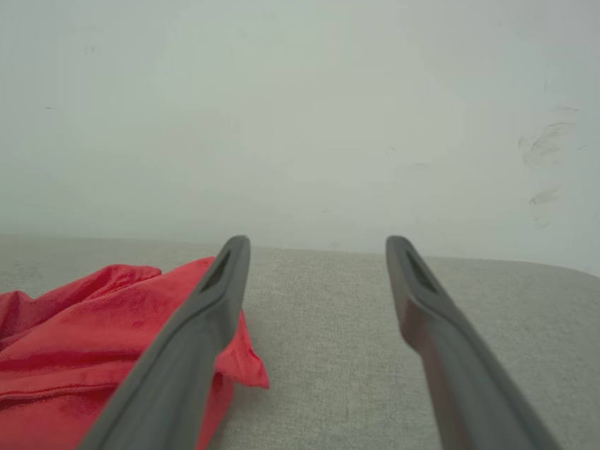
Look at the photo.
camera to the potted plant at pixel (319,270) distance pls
I can't spot any potted plant.
Where in the image can you see the garment?
(77,342)
Find a pale wall and give the pixel.
(317,117)
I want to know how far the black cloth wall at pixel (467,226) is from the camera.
I don't see the black cloth wall anywhere in the frame.
